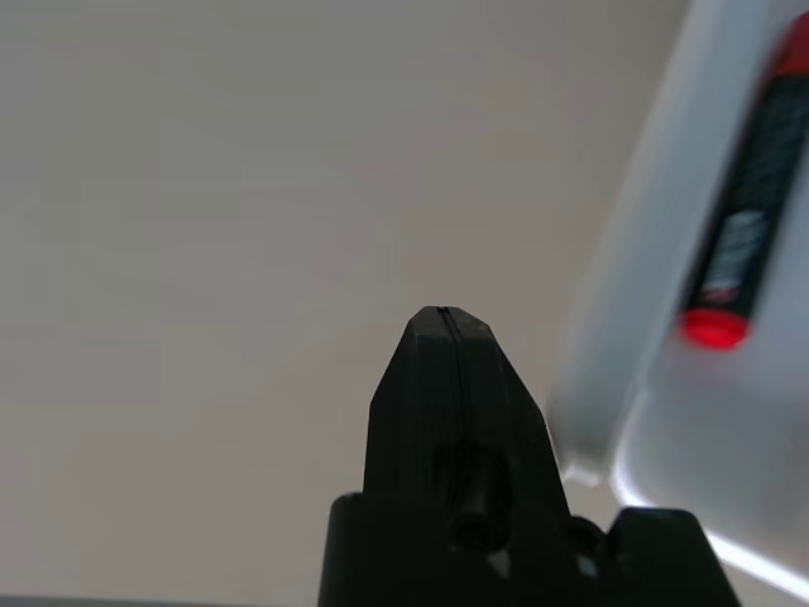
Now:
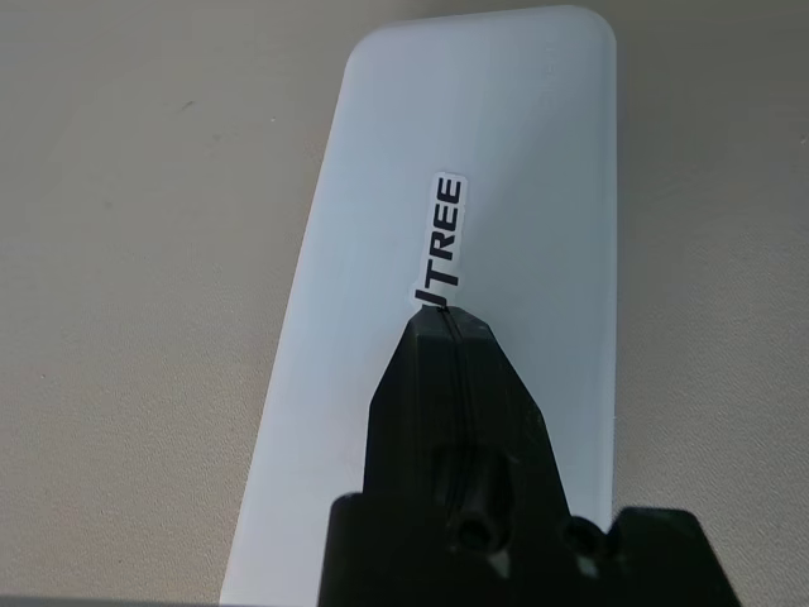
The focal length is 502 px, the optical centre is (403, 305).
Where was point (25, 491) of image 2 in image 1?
[387, 313]
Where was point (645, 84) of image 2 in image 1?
out of view
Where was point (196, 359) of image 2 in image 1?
[558, 232]
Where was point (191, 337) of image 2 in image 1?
[554, 211]
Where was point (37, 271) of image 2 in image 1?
[396, 133]
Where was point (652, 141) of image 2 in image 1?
out of view
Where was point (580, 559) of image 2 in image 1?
on the gripper
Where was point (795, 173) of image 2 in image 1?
out of view
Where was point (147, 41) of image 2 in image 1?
out of view
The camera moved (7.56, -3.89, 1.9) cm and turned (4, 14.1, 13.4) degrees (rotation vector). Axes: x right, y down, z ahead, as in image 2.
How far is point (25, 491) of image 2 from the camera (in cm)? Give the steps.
Same point in image 1: (387, 313)
Lens distortion: small
With the camera's turn undone = (387, 313) rotated by (-4, -14.1, -13.4) degrees = (267, 368)
Shift in x = 267 - 25 = 242 px
Pixels from centre = 267 - 403 = -136 px
Depth = (focal length * move right - pixels from centre * move ahead) / shift = (502 * 7.56 - (-136) * 1.9) / 242 = (3795.12 - (-258.4)) / 242 = 4053.52 / 242 = 16.8 cm
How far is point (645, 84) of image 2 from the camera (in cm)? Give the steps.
Same point in image 1: out of view, so can't triangulate
Estimated depth ~ 17.2 cm
